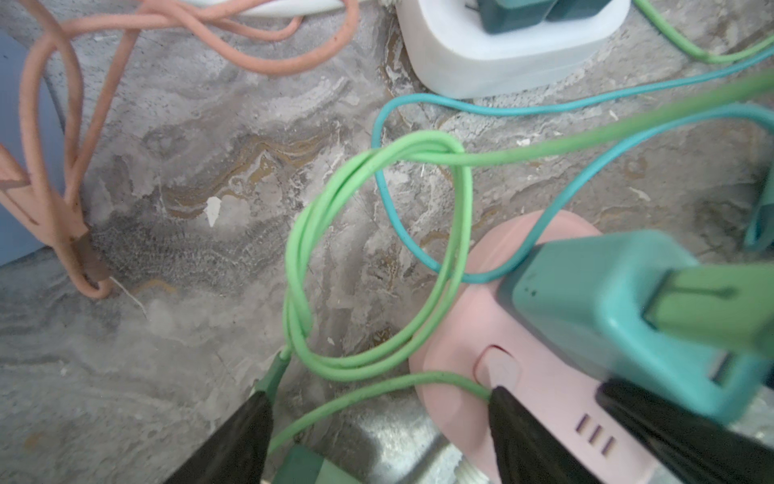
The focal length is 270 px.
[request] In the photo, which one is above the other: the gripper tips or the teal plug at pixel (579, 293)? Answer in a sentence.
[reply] In the photo, the teal plug at pixel (579, 293) is above the gripper tips.
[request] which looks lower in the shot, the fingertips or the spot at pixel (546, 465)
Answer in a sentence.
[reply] The spot at pixel (546, 465) is lower in the shot.
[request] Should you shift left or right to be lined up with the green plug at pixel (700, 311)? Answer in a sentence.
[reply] Relative to the gripper, the green plug at pixel (700, 311) is on the right.
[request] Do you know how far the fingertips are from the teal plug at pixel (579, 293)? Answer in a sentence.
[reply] The distance separating the teal plug at pixel (579, 293) from the fingertips is 7.0cm.
